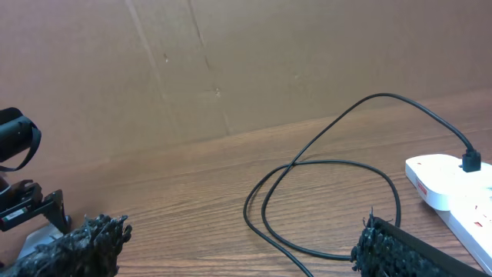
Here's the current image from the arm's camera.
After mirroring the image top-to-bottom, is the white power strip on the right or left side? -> right
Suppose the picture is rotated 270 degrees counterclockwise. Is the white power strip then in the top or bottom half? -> bottom
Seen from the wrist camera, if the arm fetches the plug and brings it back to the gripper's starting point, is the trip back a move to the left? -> yes
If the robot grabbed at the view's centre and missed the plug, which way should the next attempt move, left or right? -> right
